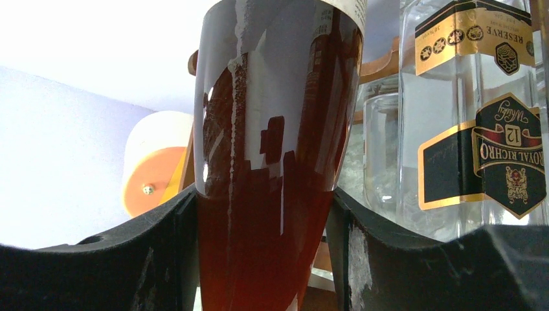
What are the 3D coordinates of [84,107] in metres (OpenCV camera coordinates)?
(-0.528, -0.125, 0.752)

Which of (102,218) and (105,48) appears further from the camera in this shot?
(102,218)

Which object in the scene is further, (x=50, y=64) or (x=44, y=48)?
(x=50, y=64)

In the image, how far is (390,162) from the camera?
1.041 feet

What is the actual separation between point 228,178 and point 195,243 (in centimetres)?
3.5

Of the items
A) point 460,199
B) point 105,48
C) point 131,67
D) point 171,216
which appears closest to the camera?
point 171,216

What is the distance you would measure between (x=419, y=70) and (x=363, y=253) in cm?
15.6

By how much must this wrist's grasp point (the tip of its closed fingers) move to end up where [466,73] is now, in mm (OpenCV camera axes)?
(113, -65, 10)

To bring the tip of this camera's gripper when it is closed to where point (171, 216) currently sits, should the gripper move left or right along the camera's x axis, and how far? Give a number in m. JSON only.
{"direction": "left", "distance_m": 0.031}

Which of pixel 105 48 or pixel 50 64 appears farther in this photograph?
pixel 50 64

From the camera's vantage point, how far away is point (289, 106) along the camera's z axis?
0.104 m

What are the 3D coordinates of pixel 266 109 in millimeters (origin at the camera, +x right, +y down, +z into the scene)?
(-5, -16, 103)

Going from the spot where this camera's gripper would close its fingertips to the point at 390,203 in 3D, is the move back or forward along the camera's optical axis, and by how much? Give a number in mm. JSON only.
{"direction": "forward", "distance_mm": 162}

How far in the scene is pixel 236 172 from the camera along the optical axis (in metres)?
0.106

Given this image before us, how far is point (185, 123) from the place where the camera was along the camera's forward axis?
0.640m

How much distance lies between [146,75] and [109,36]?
5.40 inches

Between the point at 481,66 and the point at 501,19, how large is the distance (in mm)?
36

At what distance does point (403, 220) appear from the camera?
0.636ft

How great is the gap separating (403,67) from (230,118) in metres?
0.159

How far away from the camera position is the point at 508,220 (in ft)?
0.488

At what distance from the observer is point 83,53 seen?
58.7 cm

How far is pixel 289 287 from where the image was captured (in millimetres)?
114

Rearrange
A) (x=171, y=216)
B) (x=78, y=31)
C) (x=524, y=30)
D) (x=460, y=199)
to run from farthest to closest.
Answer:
1. (x=78, y=31)
2. (x=524, y=30)
3. (x=460, y=199)
4. (x=171, y=216)

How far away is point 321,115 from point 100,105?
2.798ft

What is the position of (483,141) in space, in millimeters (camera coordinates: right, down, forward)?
(111, -7, 151)

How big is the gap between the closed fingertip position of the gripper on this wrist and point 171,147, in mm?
454

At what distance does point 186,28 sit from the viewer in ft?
1.516
